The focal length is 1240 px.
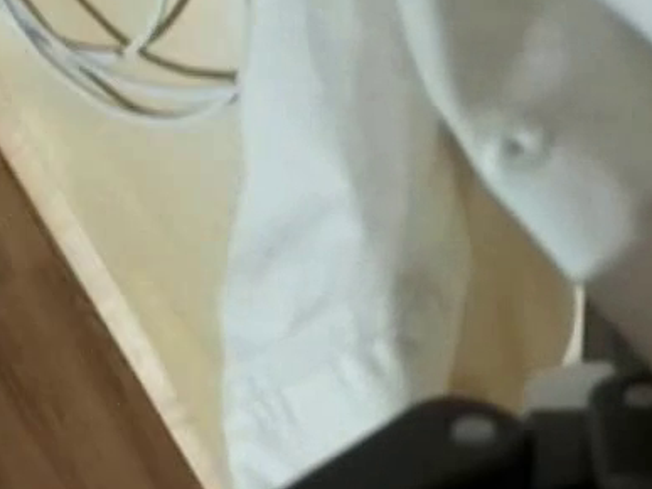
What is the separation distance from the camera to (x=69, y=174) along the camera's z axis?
428 mm

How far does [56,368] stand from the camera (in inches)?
69.81

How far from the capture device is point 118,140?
0.410 metres

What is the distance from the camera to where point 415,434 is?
0.118 m

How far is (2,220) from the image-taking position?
168.3 centimetres

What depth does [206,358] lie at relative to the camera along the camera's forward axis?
17.06 inches
